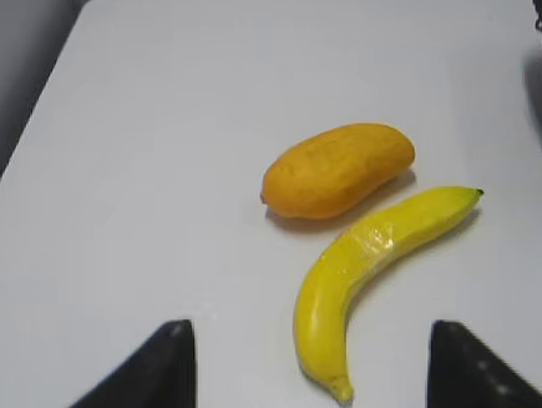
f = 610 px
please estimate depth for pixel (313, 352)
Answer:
Approximately 14.1in.
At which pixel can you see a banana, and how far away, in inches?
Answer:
(366, 275), 15.4in
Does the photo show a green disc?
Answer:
Nope.
